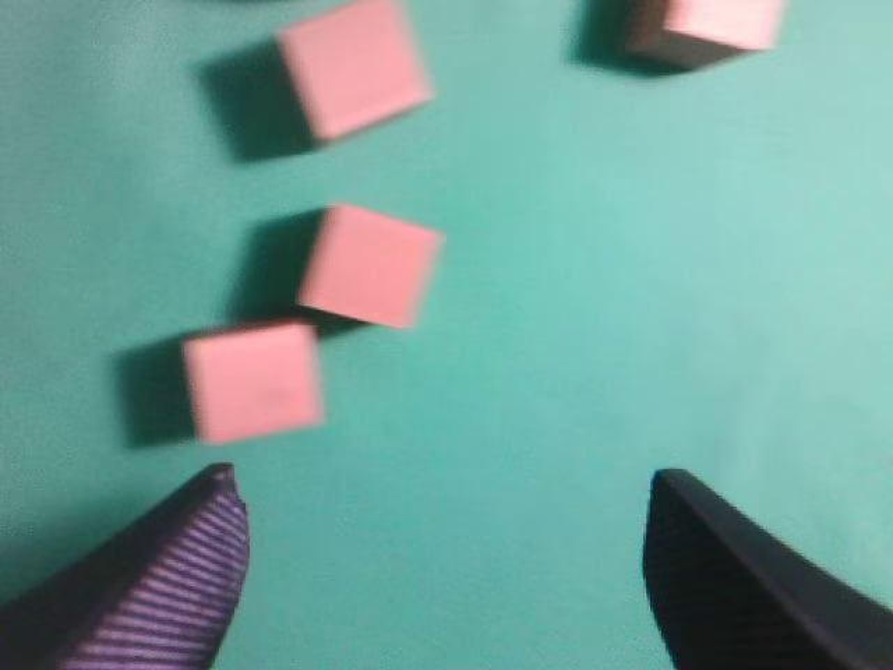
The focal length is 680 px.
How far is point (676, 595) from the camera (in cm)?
10.4
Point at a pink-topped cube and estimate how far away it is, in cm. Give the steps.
Pixel: (370, 268)
Endpoints: (314, 250), (425, 285)
Apparent span = √((425 - 314)² + (285 - 250)²) = 116 px
Real span ≈ 3.2 cm
Distance = focal length × real span / apparent span = 680 × 3.2 / 116 = 18.8 cm
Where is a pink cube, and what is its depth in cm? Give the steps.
Pixel: (357, 76)
Endpoints: (296, 88), (413, 43)
Apparent span = √((413 - 296)² + (88 - 43)²) = 125 px
Real span ≈ 3.3 cm
Distance = focal length × real span / apparent span = 680 × 3.3 / 125 = 18.0 cm
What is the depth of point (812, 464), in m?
0.27
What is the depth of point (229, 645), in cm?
22.6
